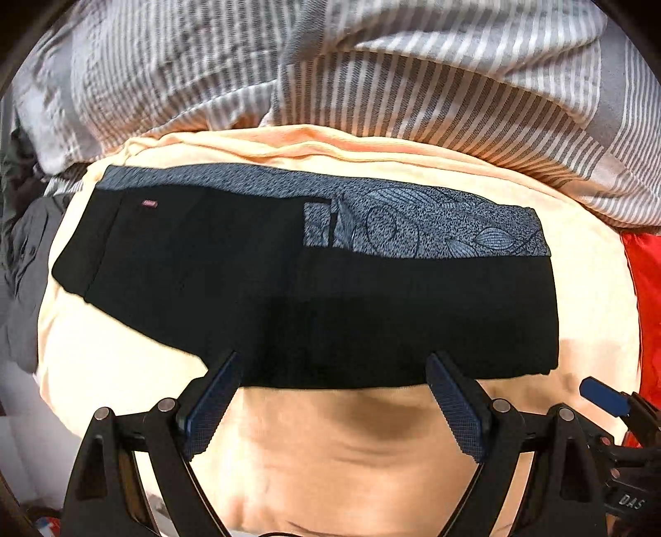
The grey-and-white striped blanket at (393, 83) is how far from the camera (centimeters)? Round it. 18 cm
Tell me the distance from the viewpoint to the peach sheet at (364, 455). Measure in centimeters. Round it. 17 cm
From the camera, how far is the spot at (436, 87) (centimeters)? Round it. 17 cm
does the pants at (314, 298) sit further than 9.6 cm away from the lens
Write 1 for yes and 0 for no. 1
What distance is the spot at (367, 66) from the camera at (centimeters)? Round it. 17 cm
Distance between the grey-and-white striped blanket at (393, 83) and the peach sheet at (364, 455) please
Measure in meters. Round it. 0.33 m
